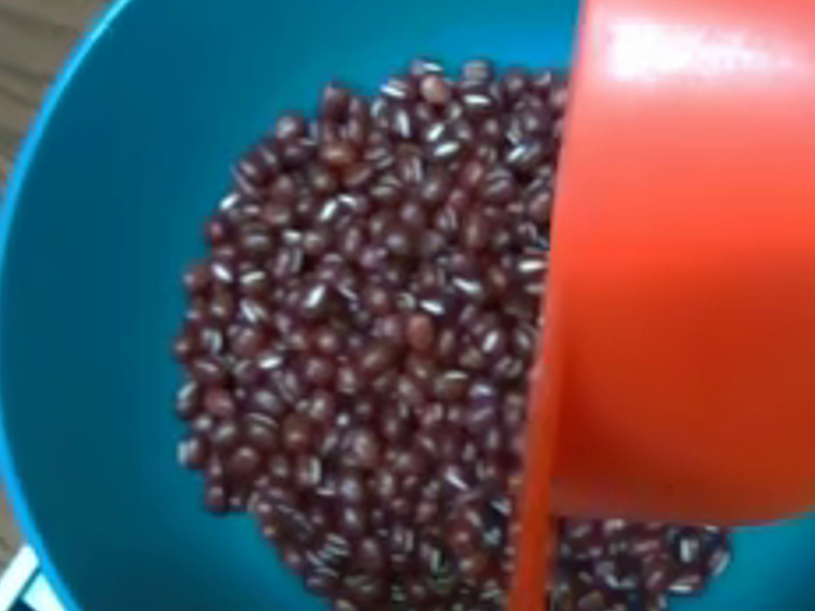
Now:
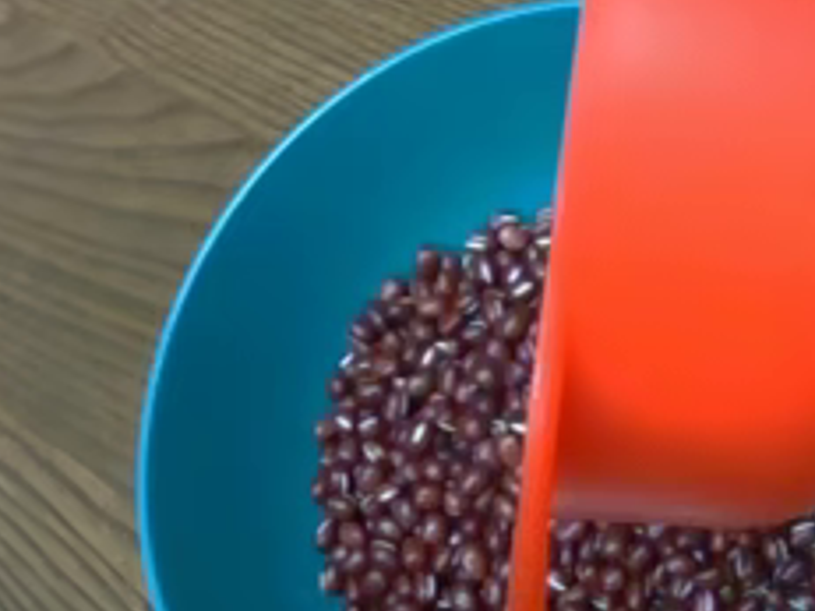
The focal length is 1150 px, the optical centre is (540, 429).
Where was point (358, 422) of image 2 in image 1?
[238, 274]
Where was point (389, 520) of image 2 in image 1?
[268, 391]
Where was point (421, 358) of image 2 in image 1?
[320, 211]
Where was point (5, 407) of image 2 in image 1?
out of view
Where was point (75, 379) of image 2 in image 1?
out of view
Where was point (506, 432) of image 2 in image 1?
[415, 309]
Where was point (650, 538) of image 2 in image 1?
hidden
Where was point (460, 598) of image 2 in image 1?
[346, 487]
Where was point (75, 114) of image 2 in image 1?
out of view
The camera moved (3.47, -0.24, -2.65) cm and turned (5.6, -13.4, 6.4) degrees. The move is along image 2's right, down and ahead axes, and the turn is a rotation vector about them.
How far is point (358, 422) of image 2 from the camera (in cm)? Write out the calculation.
Same point in image 1: (238, 274)
Lens distortion: small
With the camera's turn undone = (238, 274) rotated by (-5.6, 13.4, -6.4) degrees = (506, 409)
Disparity in x = 506 - 358 = 148 px
Pixels from centre = 506 - 540 = -34 px
Depth = (focal length · move right - pixels from centre · move ahead) / disparity = (1150 · 3.47 - (-34) · (-2.65)) / 148 = (3990.5 - 90.1) / 148 = 3900.4 / 148 = 26.4 cm
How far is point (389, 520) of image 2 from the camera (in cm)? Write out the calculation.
Same point in image 1: (268, 391)
Lens distortion: small
With the camera's turn undone = (268, 391) rotated by (-5.6, 13.4, -6.4) degrees = (545, 518)
Disparity in x = 545 - 389 = 156 px
Pixels from centre = 545 - 540 = 5 px
Depth = (focal length · move right - pixels from centre · move ahead) / disparity = (1150 · 3.47 - 5 · (-2.65)) / 156 = (3990.5 - (-13.25)) / 156 = 4003.75 / 156 = 25.7 cm
